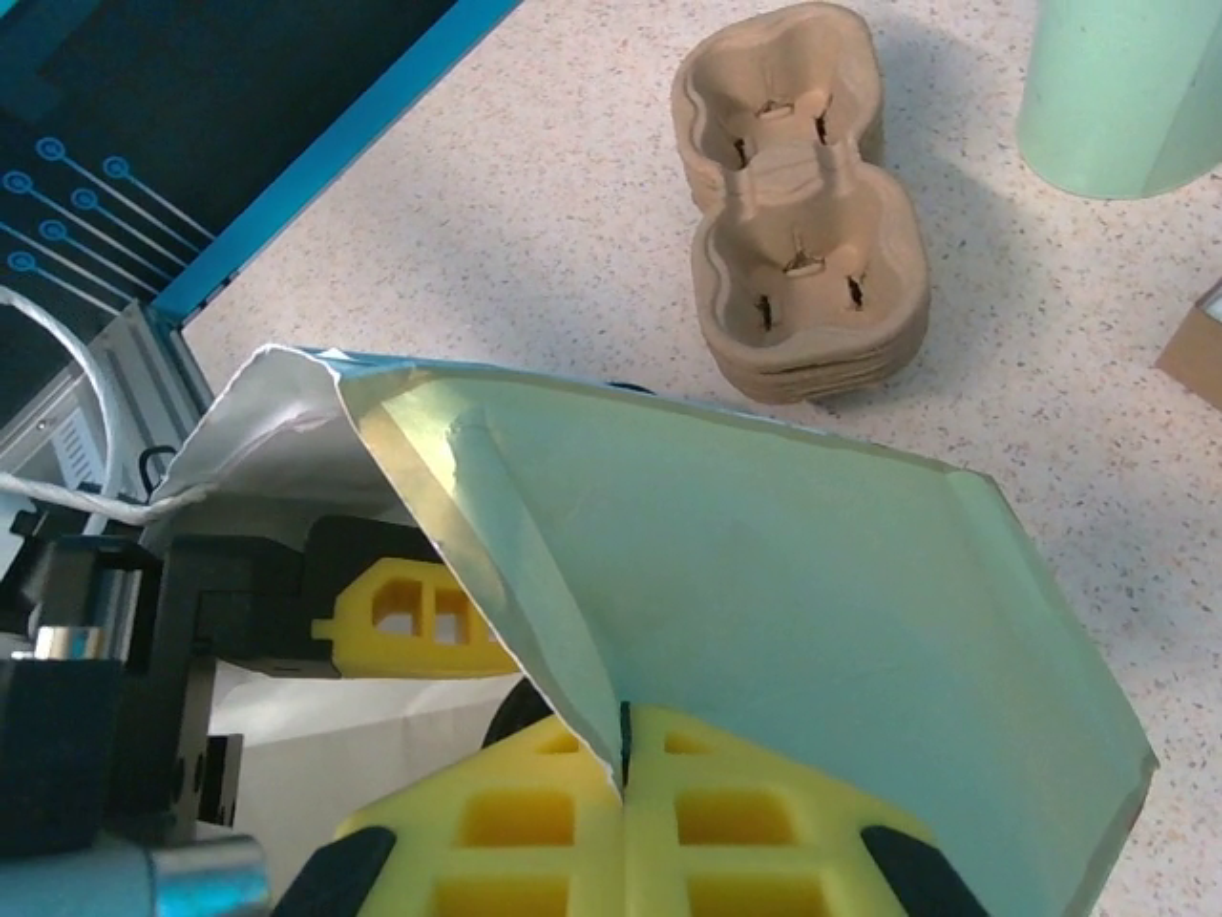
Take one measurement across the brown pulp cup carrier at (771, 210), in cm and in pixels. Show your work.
Real size ~ 9.5 cm
Edge pixels: (698, 229), (894, 180)
Apparent size = sqrt((894 - 698)**2 + (229 - 180)**2) = 202 px
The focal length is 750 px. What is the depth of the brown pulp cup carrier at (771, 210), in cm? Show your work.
Distance = focal length * real size / apparent size = 750 * 9.5 / 202 = 35.3 cm
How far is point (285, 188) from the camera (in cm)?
66.9
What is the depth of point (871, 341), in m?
0.328
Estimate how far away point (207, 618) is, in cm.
12.7
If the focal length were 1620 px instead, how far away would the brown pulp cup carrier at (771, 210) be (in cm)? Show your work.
Distance = focal length * real size / apparent size = 1620 * 9.5 / 202 = 76.2 cm
